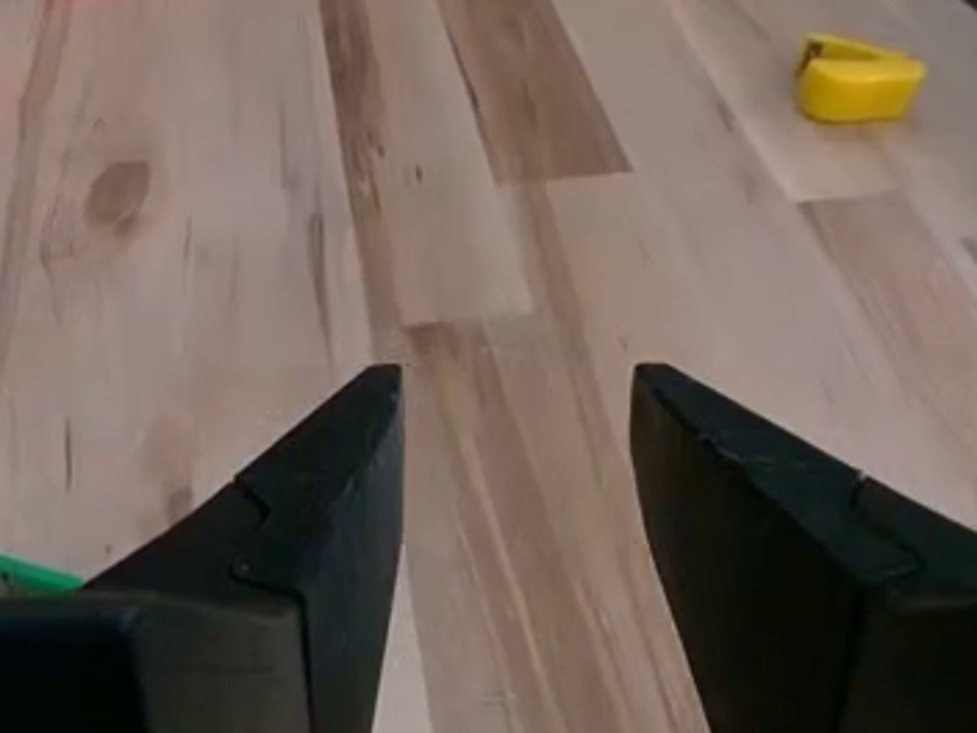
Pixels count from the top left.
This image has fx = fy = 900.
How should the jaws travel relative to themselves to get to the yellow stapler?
right: 0.122 meters, then up: 0.004 meters, then forward: 0.199 meters

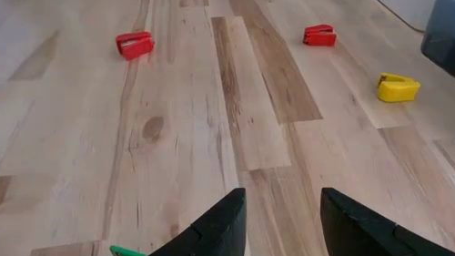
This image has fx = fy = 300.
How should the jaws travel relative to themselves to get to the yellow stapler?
right: 0.124 meters, then up: 0.010 meters, then forward: 0.197 meters

